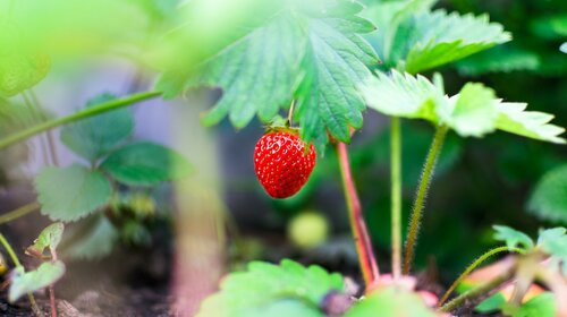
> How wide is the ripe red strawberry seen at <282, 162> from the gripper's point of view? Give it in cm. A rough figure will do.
2 centimeters
